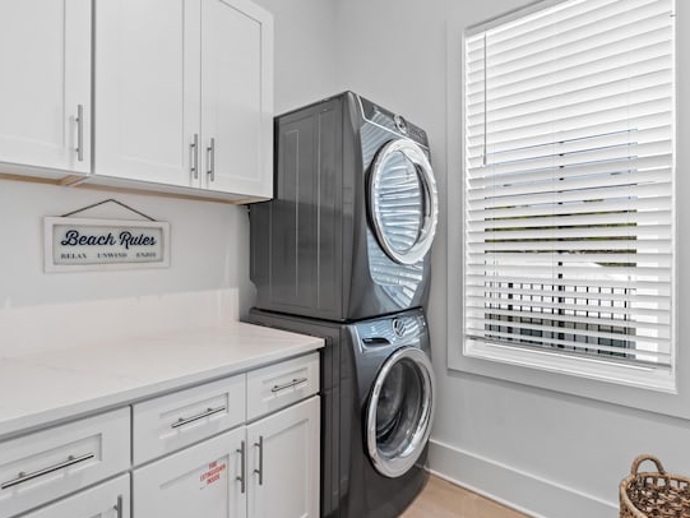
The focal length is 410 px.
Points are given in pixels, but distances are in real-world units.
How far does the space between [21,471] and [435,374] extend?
1.85m

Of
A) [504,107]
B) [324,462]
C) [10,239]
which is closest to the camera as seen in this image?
[10,239]

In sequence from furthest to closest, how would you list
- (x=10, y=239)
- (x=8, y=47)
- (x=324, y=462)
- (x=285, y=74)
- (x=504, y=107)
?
(x=285, y=74) > (x=504, y=107) > (x=324, y=462) > (x=10, y=239) > (x=8, y=47)

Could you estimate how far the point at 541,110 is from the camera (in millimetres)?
1906

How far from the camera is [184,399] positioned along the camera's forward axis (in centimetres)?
123

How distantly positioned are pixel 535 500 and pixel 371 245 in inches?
57.0

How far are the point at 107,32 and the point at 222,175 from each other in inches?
23.4

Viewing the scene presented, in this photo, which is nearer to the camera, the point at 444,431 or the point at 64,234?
the point at 64,234

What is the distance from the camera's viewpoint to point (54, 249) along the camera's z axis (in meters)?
1.50

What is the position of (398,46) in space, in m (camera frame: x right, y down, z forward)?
(0.32, -1.26, 2.43)

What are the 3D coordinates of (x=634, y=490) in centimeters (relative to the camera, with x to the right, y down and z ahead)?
(106, 85, 149)

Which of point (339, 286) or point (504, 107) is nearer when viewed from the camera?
point (339, 286)

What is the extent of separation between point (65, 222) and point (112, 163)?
384mm

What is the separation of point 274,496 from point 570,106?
6.71 ft

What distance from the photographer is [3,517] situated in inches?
35.3

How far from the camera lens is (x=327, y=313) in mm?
1715

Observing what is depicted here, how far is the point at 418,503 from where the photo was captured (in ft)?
6.60

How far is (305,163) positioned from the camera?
1808 millimetres

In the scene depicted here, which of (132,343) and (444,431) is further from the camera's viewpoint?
(444,431)

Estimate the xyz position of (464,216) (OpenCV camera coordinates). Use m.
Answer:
(0.63, -0.23, 2.15)

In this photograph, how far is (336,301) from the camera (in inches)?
65.9

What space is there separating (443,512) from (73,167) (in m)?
2.11

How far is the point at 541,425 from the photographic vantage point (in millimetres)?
1922
